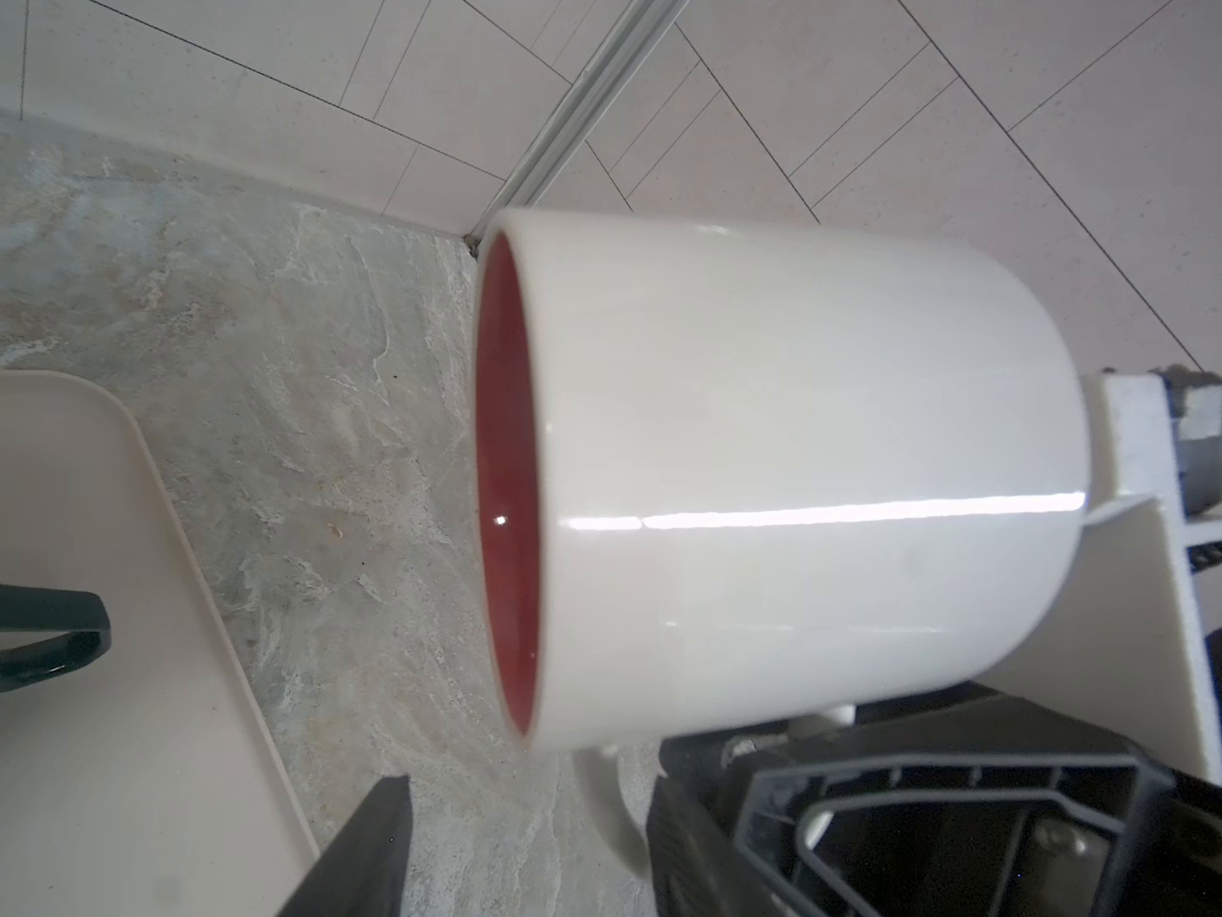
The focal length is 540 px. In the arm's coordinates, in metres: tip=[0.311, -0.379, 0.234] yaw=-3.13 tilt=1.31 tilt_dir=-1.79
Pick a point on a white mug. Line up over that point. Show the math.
White mug: pixel (784, 468)
Going straight down, the gripper lands at: (535, 791)
Offset right in the picture ≈ -0.012 m (measured in the arm's xy plane; from this camera angle, the point appears right of the landing spot)
Offset up in the picture ≈ 0.019 m
Picture right, in the arm's axes = (cos(yaw), sin(yaw)) = (cos(-3.13), sin(-3.13)) = (-1.000, -0.012)
Picture up, in the arm's axes = (-sin(yaw), cos(yaw)) = (0.012, -1.000)
Move = offset right * picture right + offset up * picture up = -0.012 * (-1.000, -0.012) + 0.019 * (0.012, -1.000) = (0.012, -0.019) m
Target = tip + move = (0.311, -0.379) + (0.012, -0.019) = (0.323, -0.398) m
Distance to move = sqrt(0.012^2 + (-0.019)^2) = 0.022 m
Lined up before the move (within 0.02 m)? 0.022 >= 0.02, so no
